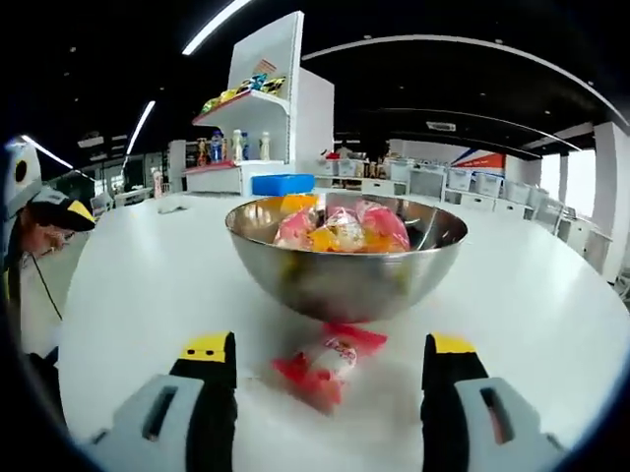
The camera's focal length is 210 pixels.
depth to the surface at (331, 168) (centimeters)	273.0
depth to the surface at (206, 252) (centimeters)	29.9
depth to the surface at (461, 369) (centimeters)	6.1
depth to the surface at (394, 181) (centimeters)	219.9
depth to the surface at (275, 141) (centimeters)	111.1
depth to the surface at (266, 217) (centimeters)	21.2
